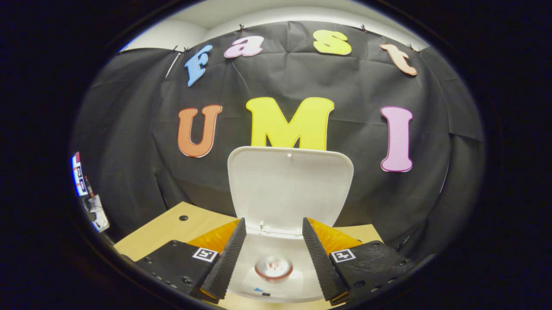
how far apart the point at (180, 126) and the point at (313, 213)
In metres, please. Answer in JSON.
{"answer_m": 0.795}
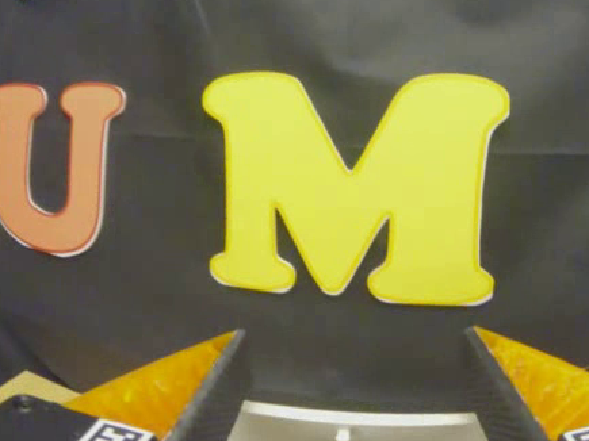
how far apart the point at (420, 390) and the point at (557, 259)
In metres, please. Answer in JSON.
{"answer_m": 0.256}
